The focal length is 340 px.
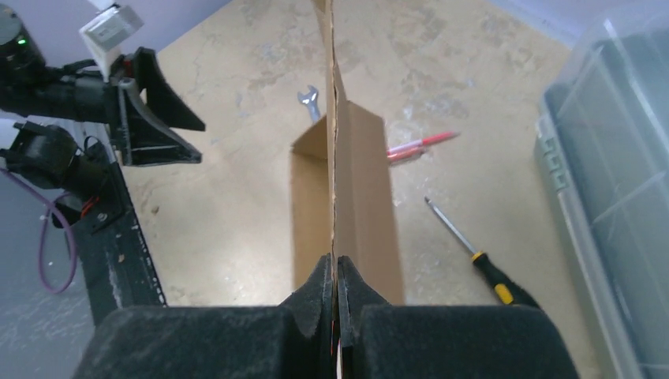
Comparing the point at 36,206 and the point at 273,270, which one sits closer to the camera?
the point at 273,270

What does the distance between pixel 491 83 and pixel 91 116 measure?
0.531 meters

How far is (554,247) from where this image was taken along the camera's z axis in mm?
396

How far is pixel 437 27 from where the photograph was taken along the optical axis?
58.5 cm

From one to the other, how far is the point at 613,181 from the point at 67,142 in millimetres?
711

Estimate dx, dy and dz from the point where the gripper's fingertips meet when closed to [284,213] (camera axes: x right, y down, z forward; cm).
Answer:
(-8.2, 0.3, 36.4)

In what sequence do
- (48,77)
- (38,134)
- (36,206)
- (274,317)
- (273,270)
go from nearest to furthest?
(274,317), (48,77), (273,270), (38,134), (36,206)

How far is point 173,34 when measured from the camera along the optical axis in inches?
30.51

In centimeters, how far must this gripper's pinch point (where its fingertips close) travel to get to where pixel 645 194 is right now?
22.7

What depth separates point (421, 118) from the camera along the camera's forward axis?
51.7cm

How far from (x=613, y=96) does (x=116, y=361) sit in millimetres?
329

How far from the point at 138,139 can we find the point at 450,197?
1.275 feet

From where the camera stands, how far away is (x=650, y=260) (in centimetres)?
23.3

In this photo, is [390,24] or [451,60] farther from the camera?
[390,24]

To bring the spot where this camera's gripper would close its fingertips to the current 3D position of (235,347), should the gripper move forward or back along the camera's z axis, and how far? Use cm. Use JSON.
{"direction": "back", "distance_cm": 11.6}

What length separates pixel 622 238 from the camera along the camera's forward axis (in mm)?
258

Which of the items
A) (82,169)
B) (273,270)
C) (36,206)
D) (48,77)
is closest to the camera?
(48,77)

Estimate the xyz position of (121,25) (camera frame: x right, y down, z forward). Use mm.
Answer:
(-219, -168, 339)

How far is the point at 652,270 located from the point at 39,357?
749mm

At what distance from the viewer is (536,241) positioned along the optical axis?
40.4 cm

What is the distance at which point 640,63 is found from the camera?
24.5 cm

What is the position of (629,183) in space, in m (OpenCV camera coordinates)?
(0.209, -0.008, 0.245)

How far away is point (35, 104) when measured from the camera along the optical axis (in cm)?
37.0

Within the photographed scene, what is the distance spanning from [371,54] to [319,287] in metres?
0.569

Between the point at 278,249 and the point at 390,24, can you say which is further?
the point at 390,24

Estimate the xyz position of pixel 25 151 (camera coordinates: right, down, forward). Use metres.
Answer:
(-0.465, -0.062, 0.499)

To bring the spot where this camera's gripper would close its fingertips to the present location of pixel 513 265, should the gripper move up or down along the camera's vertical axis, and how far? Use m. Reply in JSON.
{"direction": "down", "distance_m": 0.058}
